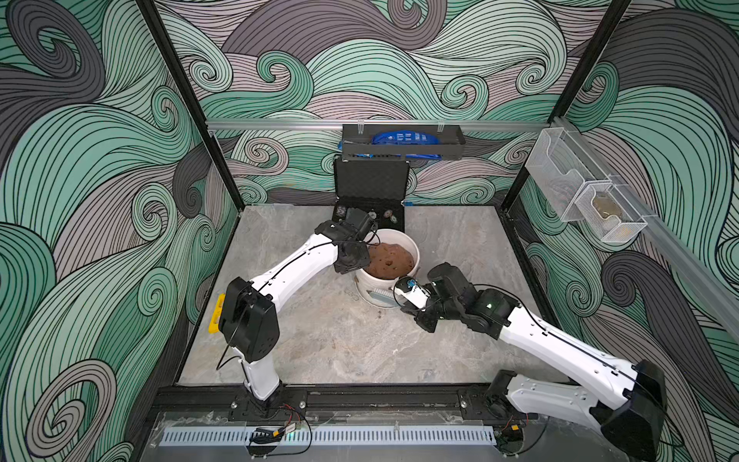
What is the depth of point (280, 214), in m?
1.215
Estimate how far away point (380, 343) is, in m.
0.858
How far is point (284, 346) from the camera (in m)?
0.850
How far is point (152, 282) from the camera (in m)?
0.751
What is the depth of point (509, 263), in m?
1.050
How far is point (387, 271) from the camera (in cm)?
87.8
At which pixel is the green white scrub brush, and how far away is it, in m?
(382, 293), 0.750 m
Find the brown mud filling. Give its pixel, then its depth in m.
(390, 261), 0.920 m
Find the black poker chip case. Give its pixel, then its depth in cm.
(378, 187), 115.2 cm
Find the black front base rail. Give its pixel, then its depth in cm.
(233, 400), 73.8 cm
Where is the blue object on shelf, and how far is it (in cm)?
(381, 139), 94.6 cm
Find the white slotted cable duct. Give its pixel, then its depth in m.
(171, 436), 0.704 m
